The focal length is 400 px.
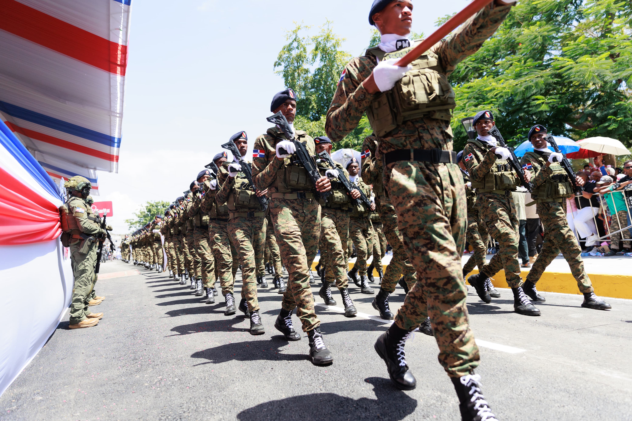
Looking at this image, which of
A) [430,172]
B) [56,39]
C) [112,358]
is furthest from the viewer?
[56,39]

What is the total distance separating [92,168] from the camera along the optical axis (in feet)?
44.1

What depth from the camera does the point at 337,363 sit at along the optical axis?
3.04m

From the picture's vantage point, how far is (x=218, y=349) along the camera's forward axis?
3.73m

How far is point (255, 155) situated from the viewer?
403 centimetres

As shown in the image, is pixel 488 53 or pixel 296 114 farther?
pixel 296 114

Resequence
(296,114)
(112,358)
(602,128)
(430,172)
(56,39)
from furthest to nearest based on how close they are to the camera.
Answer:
(296,114) > (602,128) > (56,39) > (112,358) > (430,172)

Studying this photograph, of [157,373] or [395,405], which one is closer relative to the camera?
[395,405]

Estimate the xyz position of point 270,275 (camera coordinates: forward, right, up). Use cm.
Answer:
(1260, -144, -206)

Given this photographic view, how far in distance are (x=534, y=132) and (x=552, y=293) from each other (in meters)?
2.45

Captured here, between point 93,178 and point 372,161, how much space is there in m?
13.9

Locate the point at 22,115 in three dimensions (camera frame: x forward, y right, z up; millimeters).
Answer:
(9164, -6717, 2173)

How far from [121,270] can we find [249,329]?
22.4 metres

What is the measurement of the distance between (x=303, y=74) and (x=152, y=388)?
25.7 metres

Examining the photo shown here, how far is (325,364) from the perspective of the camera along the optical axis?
2986mm

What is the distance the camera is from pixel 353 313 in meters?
4.80

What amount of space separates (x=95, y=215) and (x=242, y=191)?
2761 millimetres

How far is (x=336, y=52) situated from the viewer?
2591 cm

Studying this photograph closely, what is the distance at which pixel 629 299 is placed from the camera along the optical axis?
17.4 ft

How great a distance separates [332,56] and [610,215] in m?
20.5

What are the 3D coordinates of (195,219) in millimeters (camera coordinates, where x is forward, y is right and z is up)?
(7820, -2355, -172)

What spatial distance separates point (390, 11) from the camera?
2.44 metres

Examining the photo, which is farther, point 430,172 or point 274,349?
point 274,349
